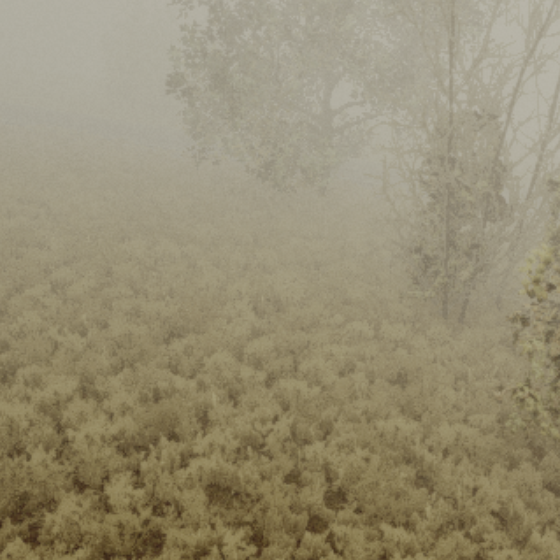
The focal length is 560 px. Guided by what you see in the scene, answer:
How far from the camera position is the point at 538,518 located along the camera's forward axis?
20.9ft

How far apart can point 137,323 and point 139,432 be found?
3.53m

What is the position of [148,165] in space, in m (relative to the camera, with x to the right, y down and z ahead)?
(-5.11, -4.41, 24.56)

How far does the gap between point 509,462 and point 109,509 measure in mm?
5489

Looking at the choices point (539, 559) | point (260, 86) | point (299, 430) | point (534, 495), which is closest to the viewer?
point (539, 559)

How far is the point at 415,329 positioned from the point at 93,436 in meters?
7.09

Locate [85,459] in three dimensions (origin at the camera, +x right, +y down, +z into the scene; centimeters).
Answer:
(-232, 221, 696)

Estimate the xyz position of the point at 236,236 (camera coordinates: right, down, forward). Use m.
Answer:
(-1.15, -1.15, 16.84)

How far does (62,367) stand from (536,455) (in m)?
7.28

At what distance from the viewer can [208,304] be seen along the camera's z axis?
1158cm

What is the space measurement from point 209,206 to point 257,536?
1390 cm

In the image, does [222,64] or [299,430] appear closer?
[299,430]

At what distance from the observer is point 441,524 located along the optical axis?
6.60 meters

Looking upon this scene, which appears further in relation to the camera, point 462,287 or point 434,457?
point 462,287

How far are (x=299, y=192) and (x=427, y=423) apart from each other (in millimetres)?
16560

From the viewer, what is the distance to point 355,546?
5.67 meters

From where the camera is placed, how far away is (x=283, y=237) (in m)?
17.1

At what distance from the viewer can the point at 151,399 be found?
891 cm

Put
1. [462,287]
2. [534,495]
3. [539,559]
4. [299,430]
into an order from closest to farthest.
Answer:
[539,559] < [534,495] < [299,430] < [462,287]

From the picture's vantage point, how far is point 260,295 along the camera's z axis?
12.5 m

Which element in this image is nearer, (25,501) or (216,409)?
(25,501)

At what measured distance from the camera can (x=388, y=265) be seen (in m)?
16.3
